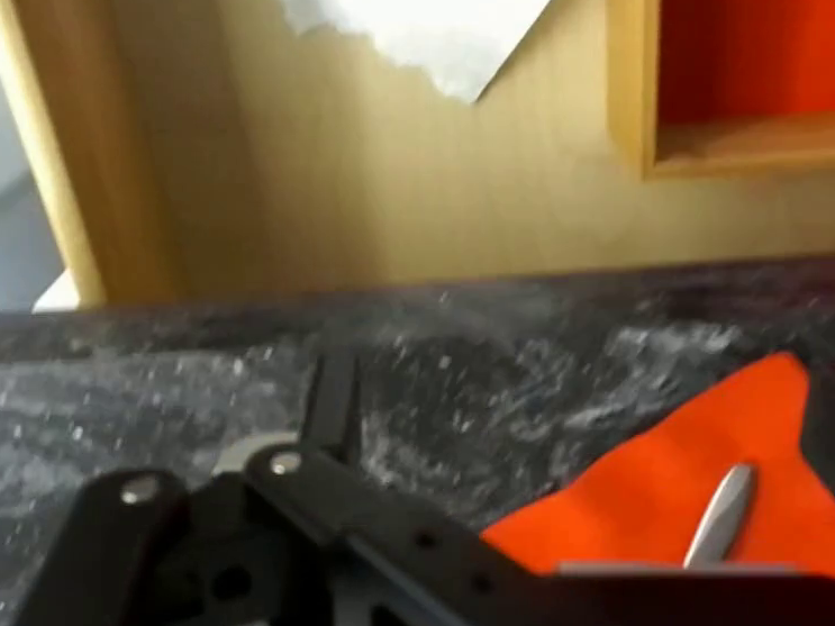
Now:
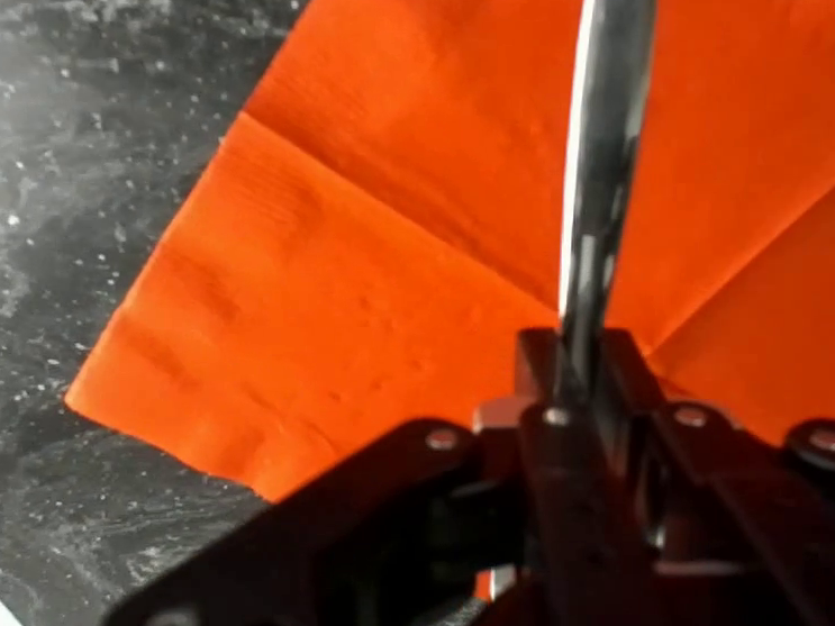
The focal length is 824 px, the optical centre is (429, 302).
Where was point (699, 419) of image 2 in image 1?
on the gripper
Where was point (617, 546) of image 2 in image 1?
on the gripper
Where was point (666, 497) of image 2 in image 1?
on the gripper
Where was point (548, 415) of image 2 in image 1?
on the gripper
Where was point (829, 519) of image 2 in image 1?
on the gripper
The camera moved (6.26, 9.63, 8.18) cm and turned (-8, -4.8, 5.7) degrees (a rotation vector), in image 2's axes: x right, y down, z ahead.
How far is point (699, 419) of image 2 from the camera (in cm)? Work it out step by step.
Same point in image 1: it moves with the camera, so can't triangulate
Depth ≈ 12.8 cm
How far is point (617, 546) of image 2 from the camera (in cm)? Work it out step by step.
Same point in image 1: it moves with the camera, so can't triangulate
Depth ≈ 9.1 cm
